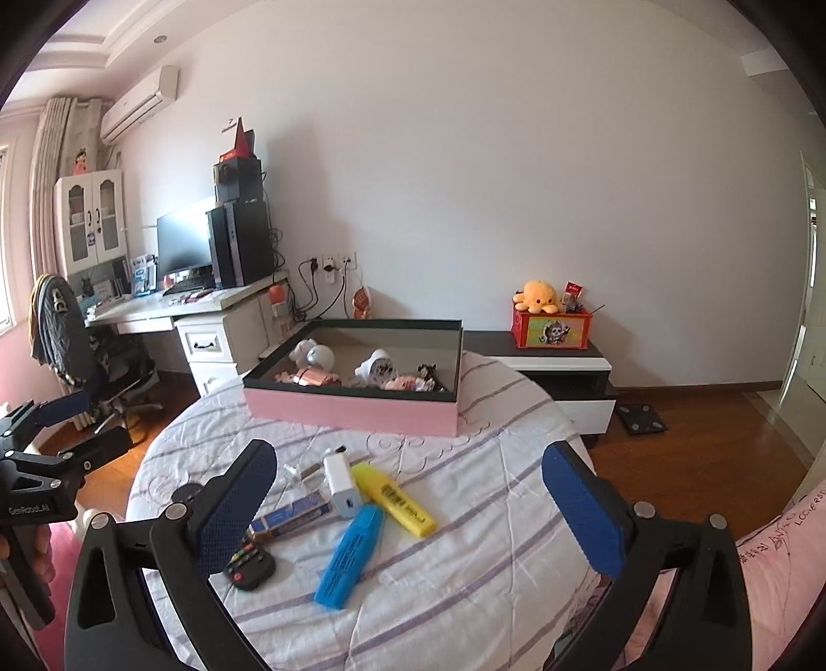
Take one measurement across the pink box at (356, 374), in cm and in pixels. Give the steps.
Actual span ~ 30.3 cm
Edges: (252, 370), (458, 378)
Apparent span = sqrt((458 - 252)**2 + (378 - 370)**2) = 206 px
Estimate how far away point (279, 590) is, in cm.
18.1
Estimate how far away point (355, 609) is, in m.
0.17
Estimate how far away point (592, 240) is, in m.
1.24
